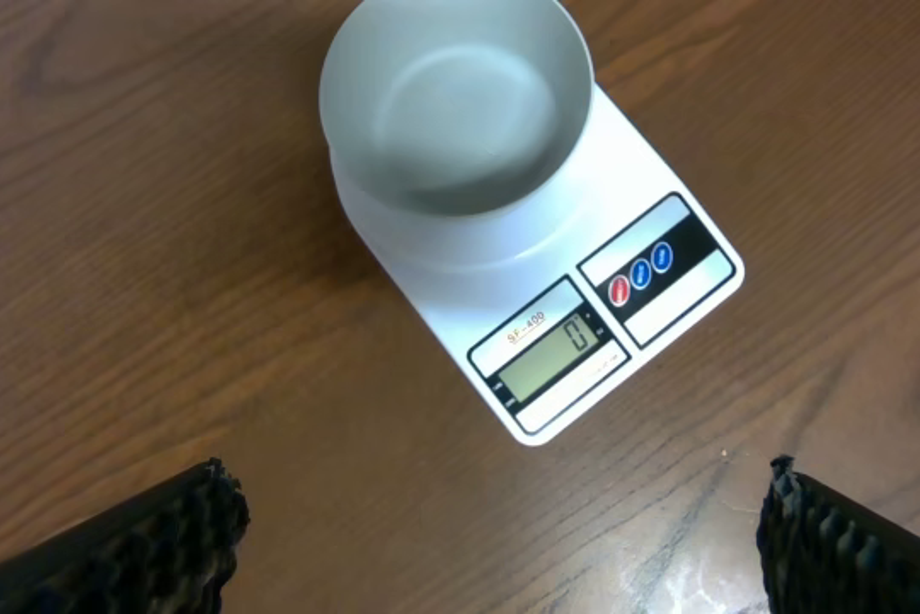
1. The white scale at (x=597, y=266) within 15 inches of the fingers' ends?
Yes.
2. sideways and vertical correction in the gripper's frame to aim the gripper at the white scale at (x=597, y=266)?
Right: 1.9 inches; down: 1.4 inches.
